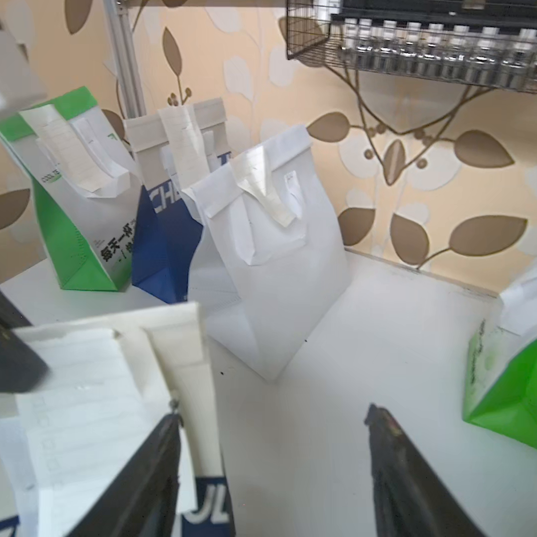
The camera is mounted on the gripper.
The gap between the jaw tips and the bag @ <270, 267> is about 339mm.
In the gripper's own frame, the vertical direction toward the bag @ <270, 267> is down.
